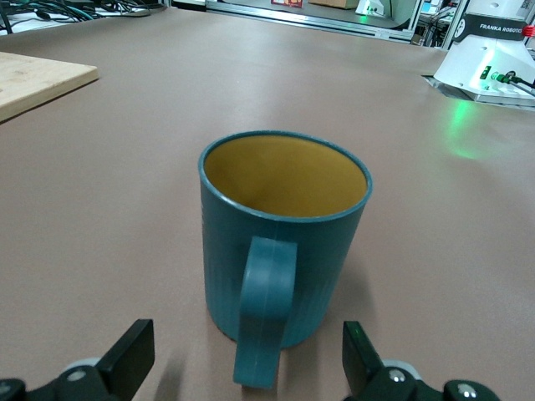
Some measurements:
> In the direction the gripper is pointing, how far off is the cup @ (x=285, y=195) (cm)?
3.9 cm.
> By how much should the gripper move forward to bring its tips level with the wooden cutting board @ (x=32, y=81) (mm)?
269 mm.
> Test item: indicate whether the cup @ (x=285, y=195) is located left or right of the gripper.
Right.
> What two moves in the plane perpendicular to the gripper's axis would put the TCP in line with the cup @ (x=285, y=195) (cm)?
Right by 2.0 cm and up by 6.4 cm.
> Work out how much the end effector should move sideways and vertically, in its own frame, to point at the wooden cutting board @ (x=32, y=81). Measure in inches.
Left by 11.7 in and up by 7.8 in.
